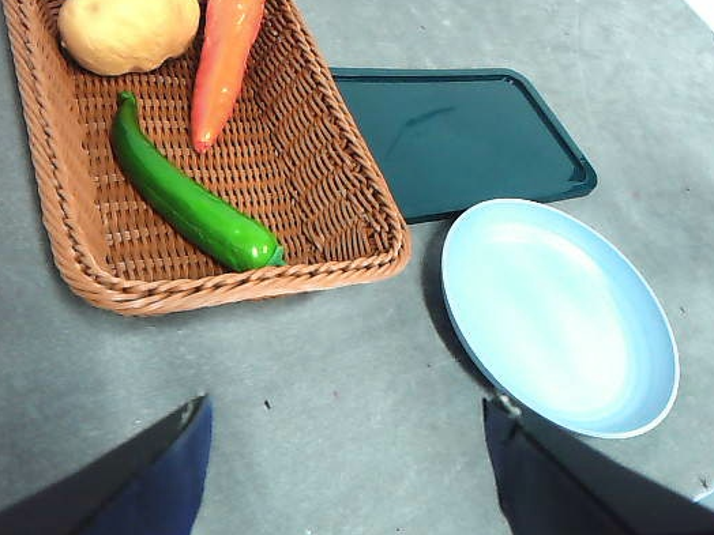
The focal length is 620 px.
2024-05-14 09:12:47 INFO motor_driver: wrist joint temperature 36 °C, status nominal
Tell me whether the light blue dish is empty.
Yes, it's empty.
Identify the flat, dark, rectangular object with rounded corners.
It looks like a tray.
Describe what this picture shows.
A woven brown basket holding a few vegetable-like items sits on a grey surface beside a dark rectangular tray and a light blue oval dish, with two dark gripper fingers at the bottom edge.
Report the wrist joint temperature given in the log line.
The wrist joint temperature is 36 °C.
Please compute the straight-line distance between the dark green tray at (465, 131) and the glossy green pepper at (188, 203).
11.7 inches
